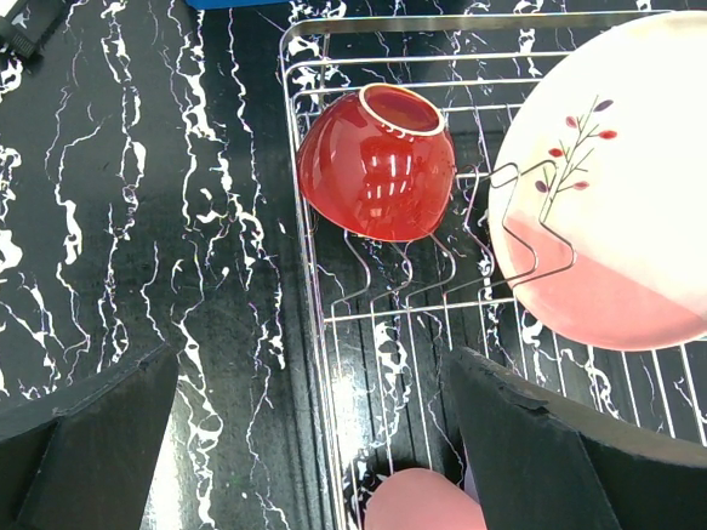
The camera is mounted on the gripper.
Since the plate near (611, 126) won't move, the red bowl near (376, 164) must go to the right in the image to meet it.
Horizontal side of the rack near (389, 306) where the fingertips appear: left
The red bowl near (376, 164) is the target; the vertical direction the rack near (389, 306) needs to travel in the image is up.
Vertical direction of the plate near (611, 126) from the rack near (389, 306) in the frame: up
